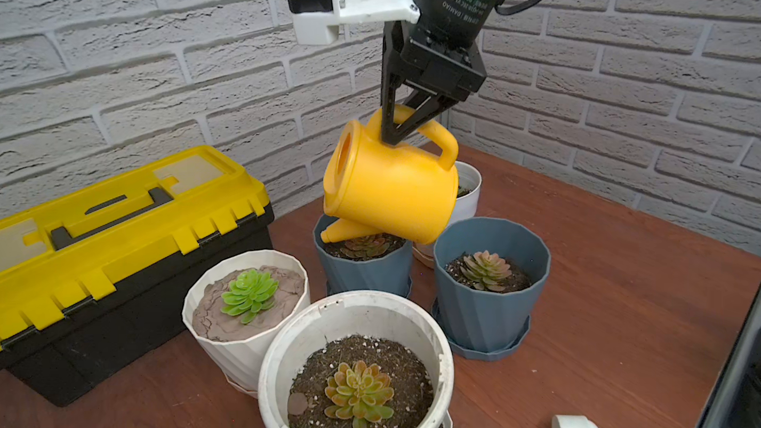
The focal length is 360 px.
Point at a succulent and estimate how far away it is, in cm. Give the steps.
Pixel: (359, 389)
Opposite edges: (328, 397), (392, 397)
Apparent size = 392 - 328 = 64 px
True size: about 5.6 cm
Depth = focal length * true size / apparent size = 360 * 5.6 / 64 = 31.5 cm
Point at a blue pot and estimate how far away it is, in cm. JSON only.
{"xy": [483, 316], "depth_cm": 41.2}
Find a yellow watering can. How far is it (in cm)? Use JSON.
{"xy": [391, 187], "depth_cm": 33.6}
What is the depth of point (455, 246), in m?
0.497
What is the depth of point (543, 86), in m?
0.777
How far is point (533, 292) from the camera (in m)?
0.399
